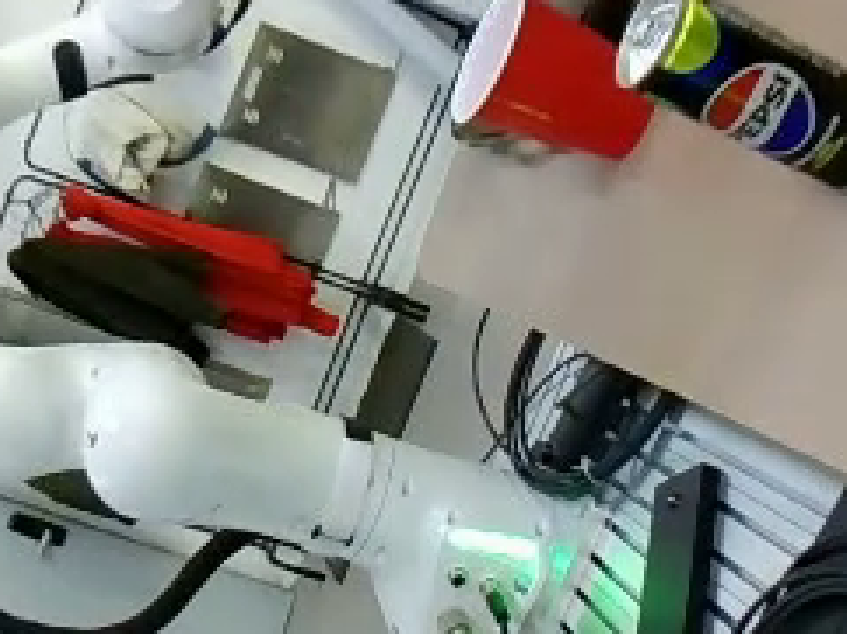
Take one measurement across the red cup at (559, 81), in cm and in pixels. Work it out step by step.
Real size ≈ 8.1 cm
Edge pixels: (523, 139), (590, 32)
Apparent size = √((590 - 523)² + (139 - 32)²) = 126 px
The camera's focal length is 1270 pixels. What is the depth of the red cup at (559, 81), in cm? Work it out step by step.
Depth = focal length · real size / apparent size = 1270 · 8.1 / 126 = 81.6 cm
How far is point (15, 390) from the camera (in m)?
1.00
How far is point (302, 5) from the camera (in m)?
4.70
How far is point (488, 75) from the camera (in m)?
0.78
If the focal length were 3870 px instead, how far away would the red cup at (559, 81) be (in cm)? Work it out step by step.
Depth = focal length · real size / apparent size = 3870 · 8.1 / 126 = 248.8 cm
